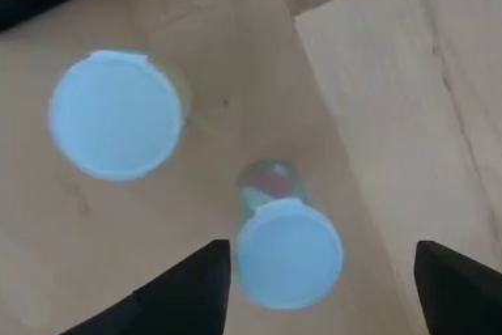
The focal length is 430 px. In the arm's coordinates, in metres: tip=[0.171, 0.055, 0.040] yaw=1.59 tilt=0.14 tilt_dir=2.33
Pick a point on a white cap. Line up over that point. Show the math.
White cap: at (289, 254)
Where the gripper would land: (331, 254)
Offset right in the image: about -0.012 m
Offset up in the image: about 0.004 m
Image right, in the arm's axes = (cos(yaw), sin(yaw)) = (cos(1.59), sin(1.59)) = (-0.019, 1.000)
Image up, in the arm's axes = (-sin(yaw), cos(yaw)) = (-1.000, -0.019)
Move = offset right * image right + offset up * image up = -0.012 * (-0.019, 1.000) + 0.004 * (-1.000, -0.019) = (-0.004, -0.012) m
Target = tip + move = (0.171, 0.055) + (-0.004, -0.012) = (0.167, 0.043) m
Length of the move = sqrt((-0.004)^2 + (-0.012)^2) = 0.013 m
Lined up already (within 0.02 m)? 0.013 < 0.02, so yes
